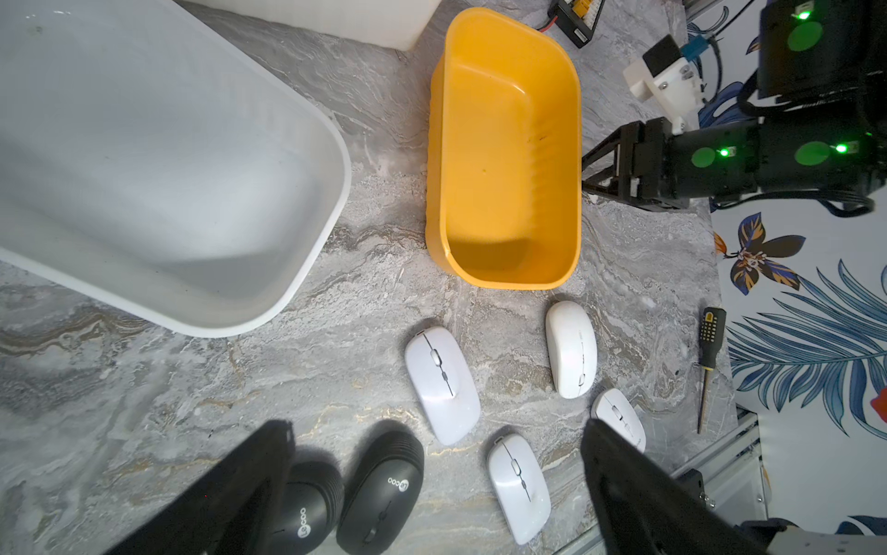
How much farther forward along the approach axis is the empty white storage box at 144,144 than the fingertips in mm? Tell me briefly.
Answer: Approx. 182 millimeters.
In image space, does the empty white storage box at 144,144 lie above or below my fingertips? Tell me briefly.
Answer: In the picture, the empty white storage box at 144,144 is above the fingertips.
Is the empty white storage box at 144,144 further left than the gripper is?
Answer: Yes
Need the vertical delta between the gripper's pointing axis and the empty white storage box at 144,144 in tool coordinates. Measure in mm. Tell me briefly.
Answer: A correction of 59 millimeters up.
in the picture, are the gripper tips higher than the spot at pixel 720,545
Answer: Yes.
